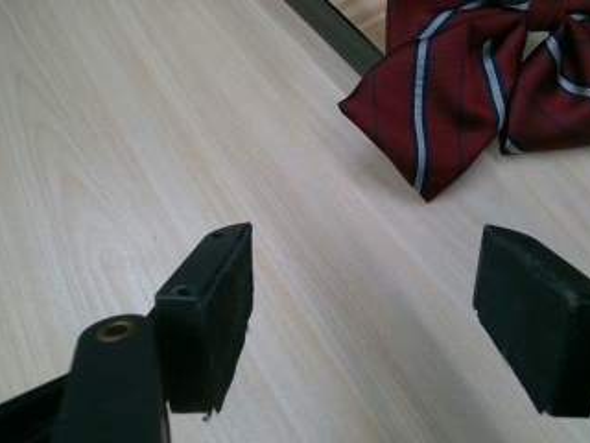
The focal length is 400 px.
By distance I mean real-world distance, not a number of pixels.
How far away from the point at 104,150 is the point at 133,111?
2.7 centimetres

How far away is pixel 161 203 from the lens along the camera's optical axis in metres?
0.207

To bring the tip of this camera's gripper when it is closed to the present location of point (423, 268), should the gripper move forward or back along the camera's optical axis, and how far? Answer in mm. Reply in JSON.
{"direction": "forward", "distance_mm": 63}

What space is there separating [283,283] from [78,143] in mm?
142

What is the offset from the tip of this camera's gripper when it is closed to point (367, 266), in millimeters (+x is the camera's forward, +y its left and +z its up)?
(67, -15, -14)

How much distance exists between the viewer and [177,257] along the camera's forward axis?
0.195m

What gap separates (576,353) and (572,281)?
1.2 cm

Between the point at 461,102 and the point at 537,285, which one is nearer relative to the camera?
the point at 537,285

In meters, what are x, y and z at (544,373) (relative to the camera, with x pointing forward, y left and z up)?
(0.070, -0.046, -0.028)

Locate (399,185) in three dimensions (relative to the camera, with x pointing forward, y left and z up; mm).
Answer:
(189, -50, 17)

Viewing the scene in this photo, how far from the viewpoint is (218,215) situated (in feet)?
0.655

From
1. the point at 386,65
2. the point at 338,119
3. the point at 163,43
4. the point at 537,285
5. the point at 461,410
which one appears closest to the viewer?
the point at 537,285

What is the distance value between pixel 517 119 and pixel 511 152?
0.016 m

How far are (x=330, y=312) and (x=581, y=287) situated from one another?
117 millimetres

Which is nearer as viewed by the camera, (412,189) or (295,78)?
(412,189)

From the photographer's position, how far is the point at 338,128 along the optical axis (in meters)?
0.205

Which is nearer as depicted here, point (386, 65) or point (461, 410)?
point (461, 410)

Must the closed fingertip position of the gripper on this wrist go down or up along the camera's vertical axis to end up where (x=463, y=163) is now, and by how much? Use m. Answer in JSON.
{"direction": "up", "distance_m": 0.032}

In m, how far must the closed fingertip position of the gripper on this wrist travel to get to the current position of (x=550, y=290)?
0.052

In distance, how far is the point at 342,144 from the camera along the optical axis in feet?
0.662

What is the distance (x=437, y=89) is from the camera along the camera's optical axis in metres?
0.169

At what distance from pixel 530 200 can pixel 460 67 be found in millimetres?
68

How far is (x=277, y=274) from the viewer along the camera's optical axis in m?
0.184

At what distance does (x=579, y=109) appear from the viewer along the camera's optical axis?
0.541 ft

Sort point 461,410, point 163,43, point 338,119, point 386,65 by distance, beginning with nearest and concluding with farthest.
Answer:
point 461,410
point 386,65
point 338,119
point 163,43

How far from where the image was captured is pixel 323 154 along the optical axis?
201 mm

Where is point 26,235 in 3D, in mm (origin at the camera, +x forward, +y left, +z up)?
(214, 136, -7)
